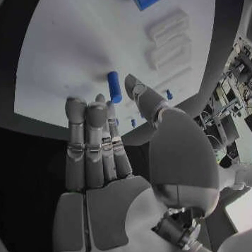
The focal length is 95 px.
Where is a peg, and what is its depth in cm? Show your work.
Position in the image: (114, 85)
Edges: (112, 71), (117, 103)
Size in the image = √((117 − 112)² + (103 − 71)²) = 32 px
Physical size ≈ 4.7 cm
Distance = focal length × physical size ÷ size in the image = 95 × 4.7 ÷ 32 = 14.0 cm
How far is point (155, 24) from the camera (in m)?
0.099
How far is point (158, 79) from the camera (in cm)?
19.5
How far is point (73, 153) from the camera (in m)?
0.072
